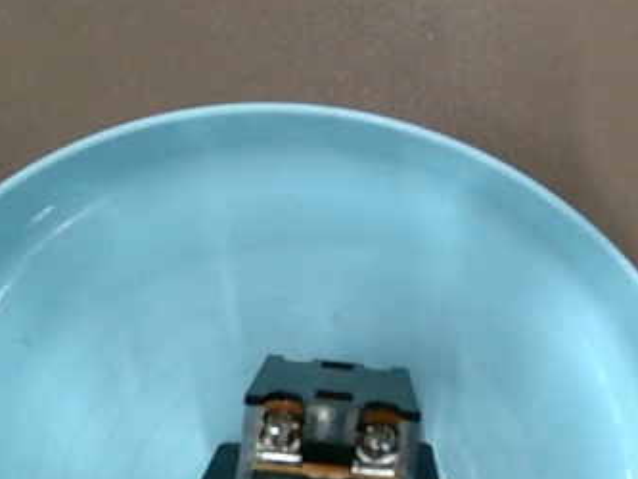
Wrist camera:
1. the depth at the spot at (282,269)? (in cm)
About 15.6 cm
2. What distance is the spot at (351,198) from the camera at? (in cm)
About 15.1 cm
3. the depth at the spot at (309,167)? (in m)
About 0.149 m
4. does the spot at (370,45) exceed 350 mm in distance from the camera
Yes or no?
No
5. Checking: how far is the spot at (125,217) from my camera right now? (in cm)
About 15.5 cm
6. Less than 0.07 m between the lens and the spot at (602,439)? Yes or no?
No
